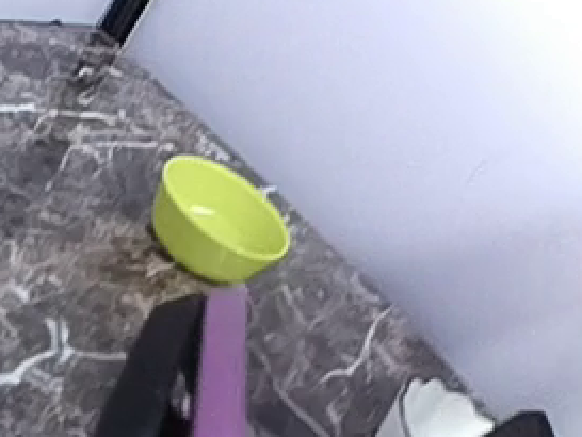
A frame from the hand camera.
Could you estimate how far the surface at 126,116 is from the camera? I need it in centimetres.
~69.4 cm.

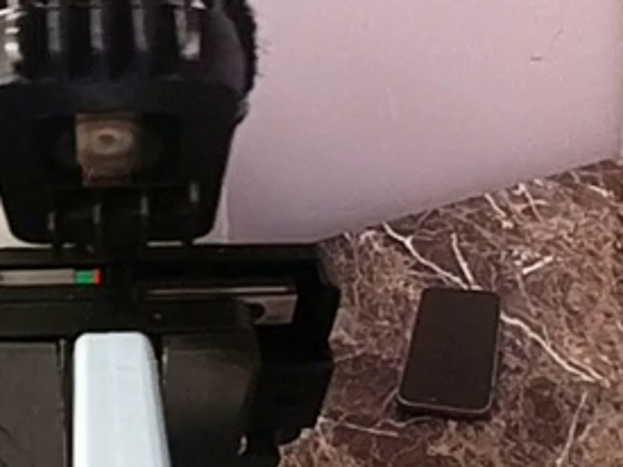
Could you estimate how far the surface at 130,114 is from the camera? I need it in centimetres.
~9.4 cm.

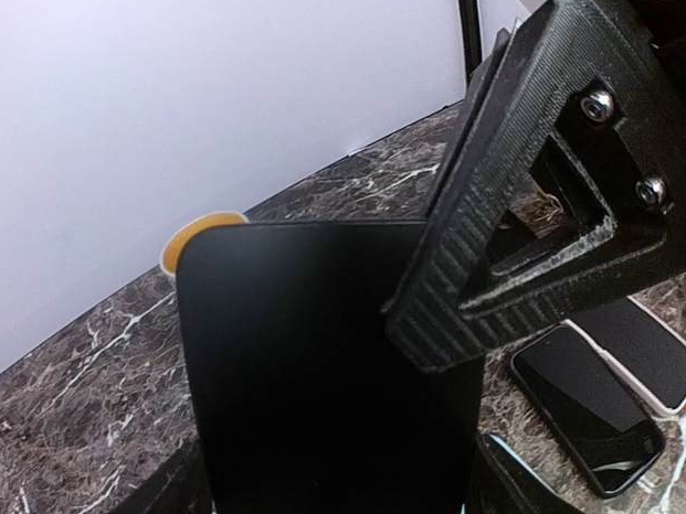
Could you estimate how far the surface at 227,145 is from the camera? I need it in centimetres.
~53.0 cm.

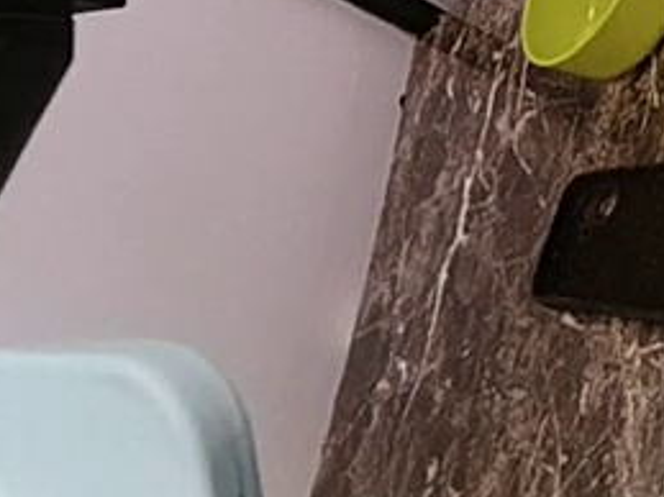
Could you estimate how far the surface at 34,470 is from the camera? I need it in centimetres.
~12.7 cm.

